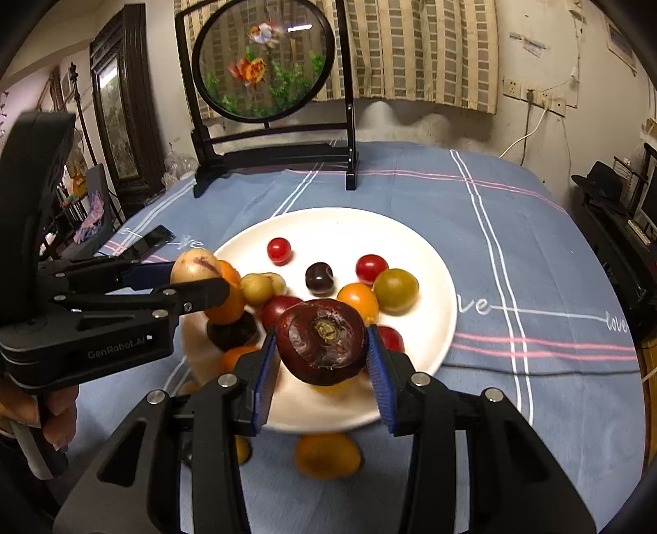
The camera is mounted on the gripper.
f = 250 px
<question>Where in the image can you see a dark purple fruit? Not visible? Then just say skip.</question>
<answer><321, 341></answer>
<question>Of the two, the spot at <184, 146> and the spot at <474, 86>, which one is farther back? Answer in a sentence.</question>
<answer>Between the spot at <184, 146> and the spot at <474, 86>, the more distant from the lens is the spot at <184, 146>.</answer>
